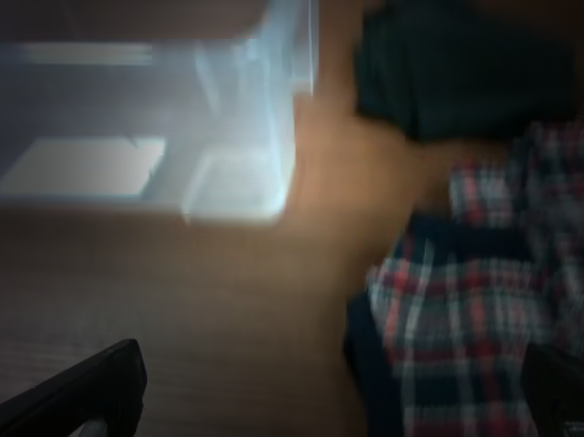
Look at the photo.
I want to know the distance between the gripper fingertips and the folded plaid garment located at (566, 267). Distance is 16.3 cm.
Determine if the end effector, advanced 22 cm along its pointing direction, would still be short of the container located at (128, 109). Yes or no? no
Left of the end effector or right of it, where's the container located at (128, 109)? For the container located at (128, 109), it's left.
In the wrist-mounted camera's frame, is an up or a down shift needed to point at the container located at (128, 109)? In the picture, up.
